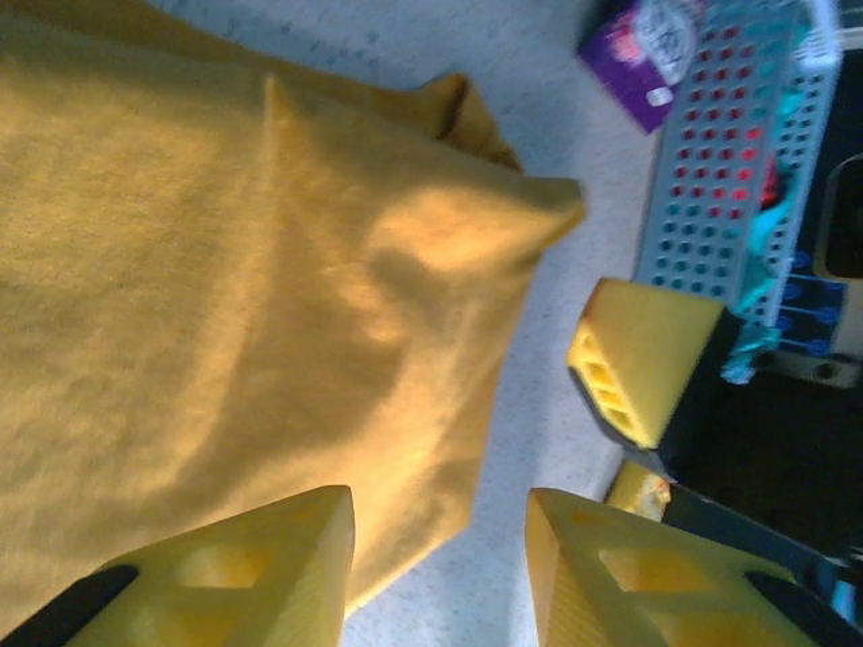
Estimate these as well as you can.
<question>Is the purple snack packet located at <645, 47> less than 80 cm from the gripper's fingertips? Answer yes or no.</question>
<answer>yes</answer>
